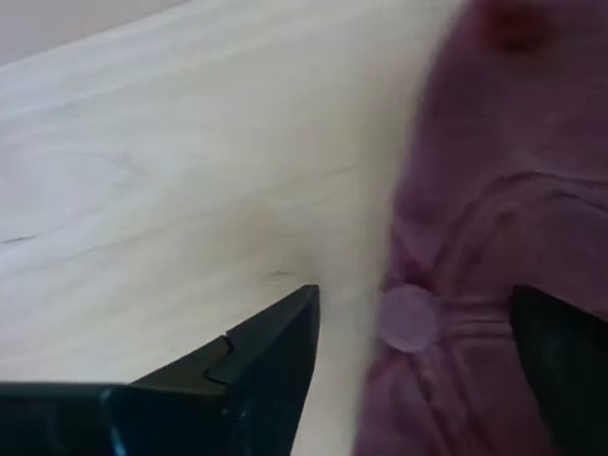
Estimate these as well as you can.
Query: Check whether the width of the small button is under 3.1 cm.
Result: Yes.
